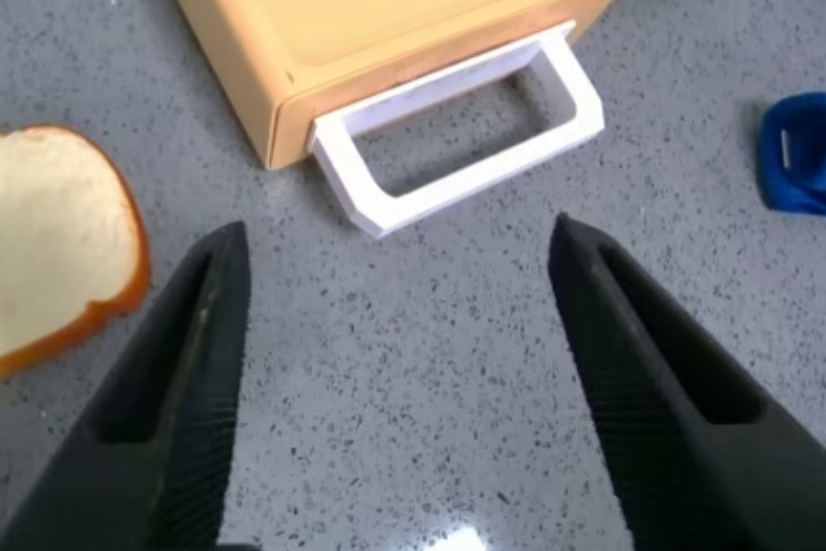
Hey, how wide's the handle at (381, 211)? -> 6.0 centimetres
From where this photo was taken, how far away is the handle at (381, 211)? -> 27.8 centimetres
